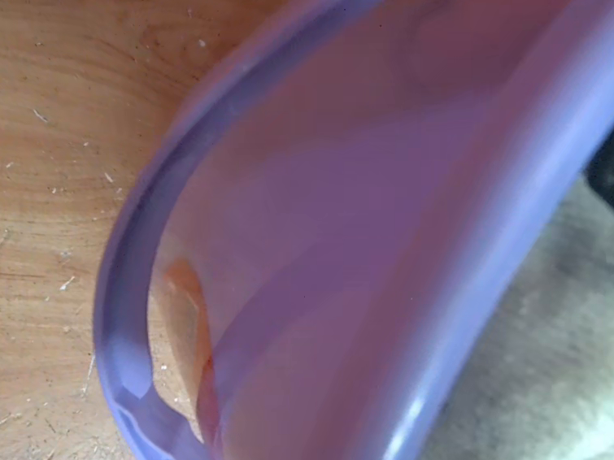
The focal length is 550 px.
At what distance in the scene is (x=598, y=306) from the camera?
3.38 inches

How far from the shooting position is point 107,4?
0.27 m

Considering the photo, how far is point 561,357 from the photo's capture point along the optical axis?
0.09 metres

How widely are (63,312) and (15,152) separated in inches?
2.93

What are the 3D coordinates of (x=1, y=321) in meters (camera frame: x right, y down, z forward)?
(-0.146, 0.041, 0.255)

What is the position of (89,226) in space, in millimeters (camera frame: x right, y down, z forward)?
(-108, -1, 271)

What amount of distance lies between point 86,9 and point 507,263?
266mm

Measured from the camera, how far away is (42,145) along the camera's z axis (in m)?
0.26

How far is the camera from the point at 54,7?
10.35 inches

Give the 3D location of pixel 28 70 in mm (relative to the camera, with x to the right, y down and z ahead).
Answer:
(-131, -69, 259)

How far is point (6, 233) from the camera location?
25.6 centimetres

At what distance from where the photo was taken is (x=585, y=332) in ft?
0.29

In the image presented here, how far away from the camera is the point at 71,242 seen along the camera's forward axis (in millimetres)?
267

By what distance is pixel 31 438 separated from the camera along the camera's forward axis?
0.26 meters
